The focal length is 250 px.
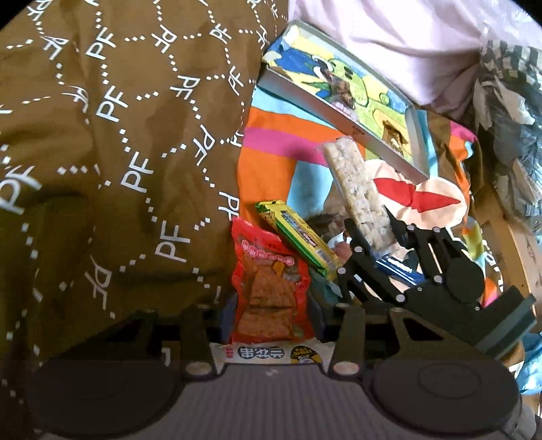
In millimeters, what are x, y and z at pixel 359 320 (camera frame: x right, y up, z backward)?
(32, -32, -87)

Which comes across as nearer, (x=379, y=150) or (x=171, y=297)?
(x=171, y=297)

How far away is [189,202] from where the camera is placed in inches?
8.07

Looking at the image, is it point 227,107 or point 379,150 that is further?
point 379,150

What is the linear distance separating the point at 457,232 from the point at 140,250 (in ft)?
1.71

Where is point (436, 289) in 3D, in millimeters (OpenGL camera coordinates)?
(136, -45, -173)

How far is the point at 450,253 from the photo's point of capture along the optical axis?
7.56 inches

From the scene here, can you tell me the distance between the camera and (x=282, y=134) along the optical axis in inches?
12.52

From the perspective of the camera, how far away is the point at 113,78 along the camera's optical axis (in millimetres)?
164

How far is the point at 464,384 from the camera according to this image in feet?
0.14

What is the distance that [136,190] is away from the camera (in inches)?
7.40

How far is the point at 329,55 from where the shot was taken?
433mm

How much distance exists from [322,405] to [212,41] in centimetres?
32.6

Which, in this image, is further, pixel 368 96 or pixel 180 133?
pixel 368 96

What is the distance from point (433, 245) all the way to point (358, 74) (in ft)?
1.49

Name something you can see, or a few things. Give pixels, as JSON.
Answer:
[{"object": "soft red pouch", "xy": [268, 288]}]

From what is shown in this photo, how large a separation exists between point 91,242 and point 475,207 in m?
0.81

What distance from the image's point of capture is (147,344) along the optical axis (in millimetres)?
68
